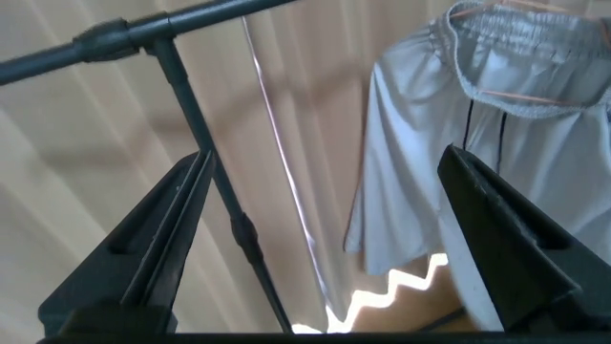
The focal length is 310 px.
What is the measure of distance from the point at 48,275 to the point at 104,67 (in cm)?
42.5

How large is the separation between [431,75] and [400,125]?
0.315 ft

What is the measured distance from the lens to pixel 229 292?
0.78 metres

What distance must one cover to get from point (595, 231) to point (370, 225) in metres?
0.36

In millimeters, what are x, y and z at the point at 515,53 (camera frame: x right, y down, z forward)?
(269, -149, 393)

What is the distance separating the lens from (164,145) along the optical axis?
0.54 meters

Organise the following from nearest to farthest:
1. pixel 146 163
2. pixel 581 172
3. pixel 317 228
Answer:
pixel 581 172 → pixel 146 163 → pixel 317 228

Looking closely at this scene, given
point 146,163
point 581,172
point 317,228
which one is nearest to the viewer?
point 581,172

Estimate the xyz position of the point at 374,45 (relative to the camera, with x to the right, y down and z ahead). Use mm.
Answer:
(134, -234, 579)

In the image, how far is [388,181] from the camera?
58.8cm

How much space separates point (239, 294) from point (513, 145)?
2.235 ft

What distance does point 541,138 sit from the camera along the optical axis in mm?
418

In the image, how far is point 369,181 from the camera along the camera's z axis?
600 millimetres

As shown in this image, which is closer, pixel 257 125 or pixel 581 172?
pixel 581 172

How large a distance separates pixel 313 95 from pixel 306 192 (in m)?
0.21

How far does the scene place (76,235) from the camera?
1.857ft

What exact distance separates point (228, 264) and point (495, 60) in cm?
64.5

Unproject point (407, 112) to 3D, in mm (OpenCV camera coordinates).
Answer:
(166, -94, 496)

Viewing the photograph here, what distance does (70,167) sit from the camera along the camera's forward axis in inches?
19.89

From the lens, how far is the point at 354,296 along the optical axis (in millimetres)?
1004

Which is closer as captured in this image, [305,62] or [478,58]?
[478,58]

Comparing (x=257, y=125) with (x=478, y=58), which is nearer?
(x=478, y=58)

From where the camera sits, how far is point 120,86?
1.541 feet
